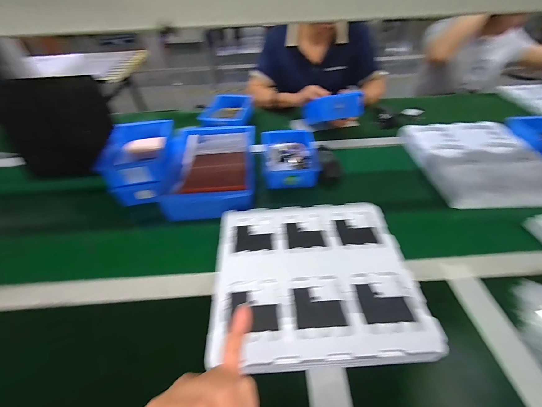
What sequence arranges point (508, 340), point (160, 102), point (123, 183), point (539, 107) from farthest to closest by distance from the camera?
1. point (160, 102)
2. point (539, 107)
3. point (123, 183)
4. point (508, 340)

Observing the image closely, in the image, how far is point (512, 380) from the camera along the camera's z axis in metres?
0.323

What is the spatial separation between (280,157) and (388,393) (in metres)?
0.547

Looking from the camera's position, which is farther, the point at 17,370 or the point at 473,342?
the point at 17,370

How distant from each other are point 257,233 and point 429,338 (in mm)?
310

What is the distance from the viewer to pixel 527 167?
570mm

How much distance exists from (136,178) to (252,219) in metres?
0.294

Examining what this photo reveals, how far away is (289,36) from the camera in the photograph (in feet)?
2.862

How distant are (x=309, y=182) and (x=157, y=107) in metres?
1.811

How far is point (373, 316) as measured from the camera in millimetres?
349

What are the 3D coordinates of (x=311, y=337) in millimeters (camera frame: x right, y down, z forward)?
(56, 185, 326)

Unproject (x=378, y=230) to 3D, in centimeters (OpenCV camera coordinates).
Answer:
(21.0, 5.4, 45.9)

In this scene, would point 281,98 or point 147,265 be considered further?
point 281,98

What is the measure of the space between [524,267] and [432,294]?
231 mm

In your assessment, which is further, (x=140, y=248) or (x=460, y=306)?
(x=140, y=248)

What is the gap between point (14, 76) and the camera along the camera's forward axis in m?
0.557

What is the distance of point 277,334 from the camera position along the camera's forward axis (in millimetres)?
334

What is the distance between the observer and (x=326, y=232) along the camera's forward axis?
1.511 feet

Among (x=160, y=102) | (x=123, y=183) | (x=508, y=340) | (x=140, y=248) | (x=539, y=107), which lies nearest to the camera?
(x=508, y=340)

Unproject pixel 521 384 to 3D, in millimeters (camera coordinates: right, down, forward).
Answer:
(339, 245, 318)

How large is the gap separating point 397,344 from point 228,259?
0.283 metres

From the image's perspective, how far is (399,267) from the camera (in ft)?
1.304

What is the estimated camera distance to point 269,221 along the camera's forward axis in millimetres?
485
